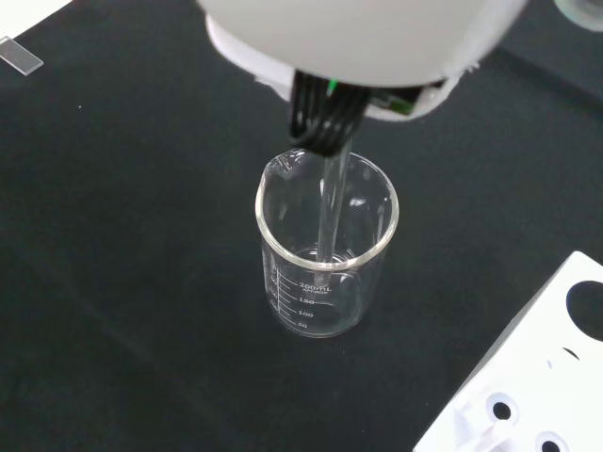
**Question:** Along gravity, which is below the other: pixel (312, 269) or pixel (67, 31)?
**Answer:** It's pixel (67, 31).

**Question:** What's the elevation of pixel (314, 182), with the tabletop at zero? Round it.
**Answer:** It's 7 cm up.

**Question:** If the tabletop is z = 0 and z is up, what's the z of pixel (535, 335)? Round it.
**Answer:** Its height is 9 cm.

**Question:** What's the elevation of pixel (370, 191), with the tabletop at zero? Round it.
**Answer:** Its height is 9 cm.

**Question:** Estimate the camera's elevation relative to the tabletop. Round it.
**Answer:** It's 33 cm up.

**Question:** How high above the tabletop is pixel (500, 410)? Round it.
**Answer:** It's 0 cm up.

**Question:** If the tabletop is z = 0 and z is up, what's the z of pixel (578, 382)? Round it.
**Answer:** It's 9 cm up.

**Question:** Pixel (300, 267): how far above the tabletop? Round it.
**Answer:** It's 9 cm up.

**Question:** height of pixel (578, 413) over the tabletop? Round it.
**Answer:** It's 8 cm up.

